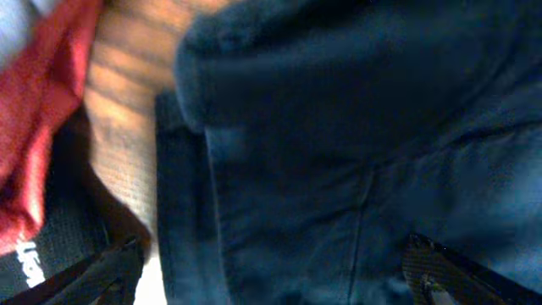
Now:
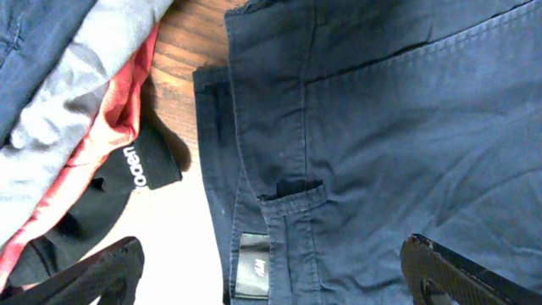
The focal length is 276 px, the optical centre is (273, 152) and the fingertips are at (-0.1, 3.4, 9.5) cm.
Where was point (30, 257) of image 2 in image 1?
out of view
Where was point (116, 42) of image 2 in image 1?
out of view
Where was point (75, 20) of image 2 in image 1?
out of view
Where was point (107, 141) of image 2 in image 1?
out of view
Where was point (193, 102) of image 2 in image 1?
[154, 153]
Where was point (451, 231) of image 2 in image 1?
out of view
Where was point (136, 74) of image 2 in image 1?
[49, 103]
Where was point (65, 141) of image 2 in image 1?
out of view
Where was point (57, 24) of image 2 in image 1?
out of view
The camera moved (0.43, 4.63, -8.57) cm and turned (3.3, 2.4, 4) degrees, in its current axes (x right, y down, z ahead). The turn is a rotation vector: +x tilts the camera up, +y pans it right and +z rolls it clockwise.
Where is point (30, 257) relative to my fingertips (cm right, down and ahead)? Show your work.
In image 1: out of view, so can't triangulate
Depth by eye: about 17.9 cm
Right of the camera = (x - centre x) * depth / focal length = (30 - 273) * 17.9 / 276 = -15.8 cm
Down from the camera = (y - centre y) * depth / focal length = (257 - 152) * 17.9 / 276 = 6.8 cm
From the fingertips = (right, down, depth) - fingertips = (-15.8, 6.8, 17.9) - (-0.1, 3.4, 9.5) = (-15.7, 3.4, 8.4) cm
Between the fingers? no
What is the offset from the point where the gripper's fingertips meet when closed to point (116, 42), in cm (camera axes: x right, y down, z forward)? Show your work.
In image 1: out of view, so can't triangulate
Depth by eye: about 14.4 cm
Right of the camera = (x - centre x) * depth / focal length = (116 - 273) * 14.4 / 276 = -8.2 cm
Down from the camera = (y - centre y) * depth / focal length = (42 - 152) * 14.4 / 276 = -5.7 cm
From the fingertips = (right, down, depth) - fingertips = (-8.2, -5.7, 14.4) - (-0.1, 3.4, 9.5) = (-8.1, -9.1, 4.9) cm
Between the fingers? no
